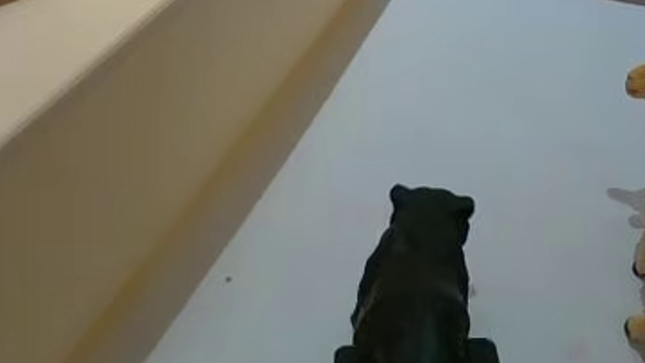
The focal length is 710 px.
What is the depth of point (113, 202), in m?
0.174
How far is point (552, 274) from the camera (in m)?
0.217
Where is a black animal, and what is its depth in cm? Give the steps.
Position in the image: (410, 315)
Edges: (358, 349), (466, 346)
Apparent size = √((466 − 358)² + (349 − 346)²) = 108 px
Actual size ≈ 2.3 cm
Distance = focal length × actual size ÷ apparent size = 710 × 2.3 ÷ 108 = 15.1 cm
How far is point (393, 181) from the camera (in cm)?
24.4
